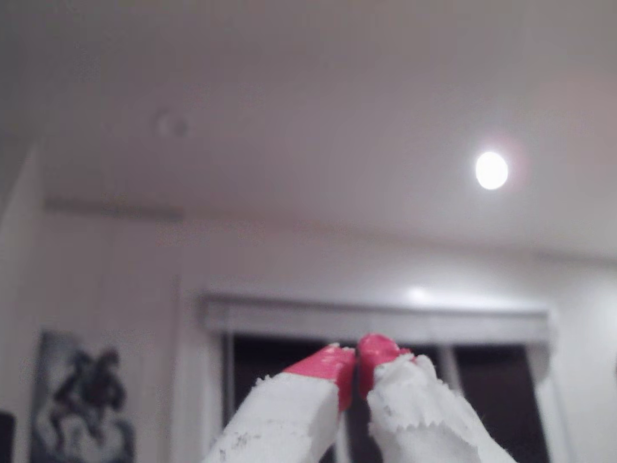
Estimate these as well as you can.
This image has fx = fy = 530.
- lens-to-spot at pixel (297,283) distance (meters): 1.93
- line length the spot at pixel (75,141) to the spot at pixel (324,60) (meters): 0.92
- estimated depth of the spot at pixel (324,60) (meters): 1.49
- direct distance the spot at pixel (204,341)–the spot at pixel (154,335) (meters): 0.18
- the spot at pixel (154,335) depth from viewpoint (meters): 1.72
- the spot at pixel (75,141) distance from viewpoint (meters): 1.70
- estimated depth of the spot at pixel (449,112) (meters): 1.62
